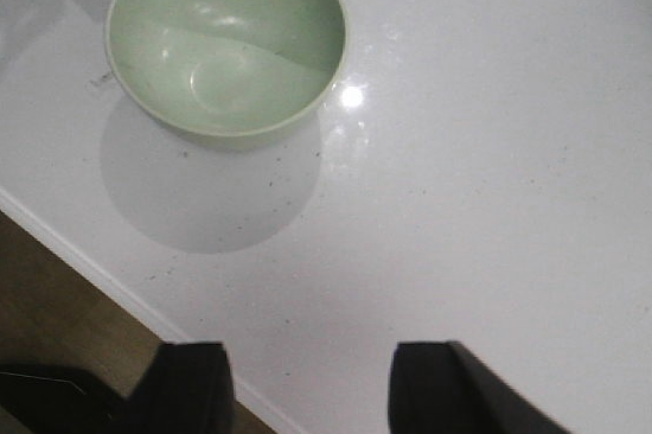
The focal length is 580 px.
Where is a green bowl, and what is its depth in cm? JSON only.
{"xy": [225, 46], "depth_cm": 38.4}
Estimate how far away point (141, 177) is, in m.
0.35
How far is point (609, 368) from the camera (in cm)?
33.5
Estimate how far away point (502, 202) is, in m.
0.36
